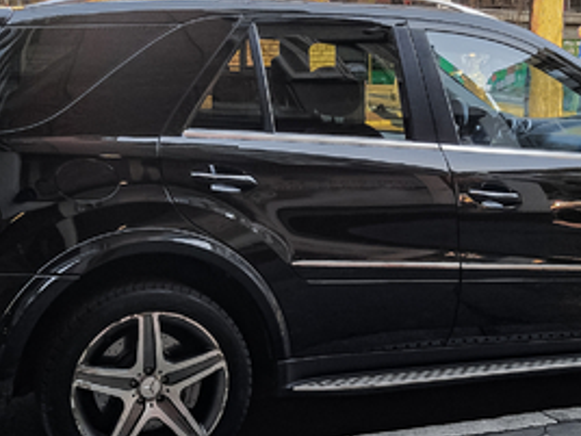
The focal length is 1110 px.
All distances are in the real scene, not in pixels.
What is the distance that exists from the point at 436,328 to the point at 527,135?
0.94 meters

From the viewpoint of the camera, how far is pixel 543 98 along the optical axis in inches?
187

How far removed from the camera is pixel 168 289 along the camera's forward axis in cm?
416

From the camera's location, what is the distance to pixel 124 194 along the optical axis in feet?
13.5

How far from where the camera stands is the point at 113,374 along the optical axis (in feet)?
13.6

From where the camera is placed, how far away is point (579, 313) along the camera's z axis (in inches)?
185

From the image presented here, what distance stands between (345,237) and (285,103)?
580mm

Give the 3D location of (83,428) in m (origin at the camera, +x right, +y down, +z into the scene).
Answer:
(-0.76, 0.78, 4.15)

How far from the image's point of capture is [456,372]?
14.9 feet

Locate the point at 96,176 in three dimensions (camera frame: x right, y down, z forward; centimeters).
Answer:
(-70, -15, 409)

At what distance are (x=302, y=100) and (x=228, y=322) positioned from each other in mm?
917

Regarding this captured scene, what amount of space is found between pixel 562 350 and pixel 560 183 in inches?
28.8

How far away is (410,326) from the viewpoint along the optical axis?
14.6 ft

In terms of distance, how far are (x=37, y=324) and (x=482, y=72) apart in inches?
83.1

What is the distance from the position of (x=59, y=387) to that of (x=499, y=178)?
6.25 ft

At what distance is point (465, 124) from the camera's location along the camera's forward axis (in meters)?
4.58

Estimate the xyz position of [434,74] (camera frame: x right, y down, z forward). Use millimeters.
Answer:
(598, -593, 4581)

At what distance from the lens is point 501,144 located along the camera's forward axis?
461 centimetres
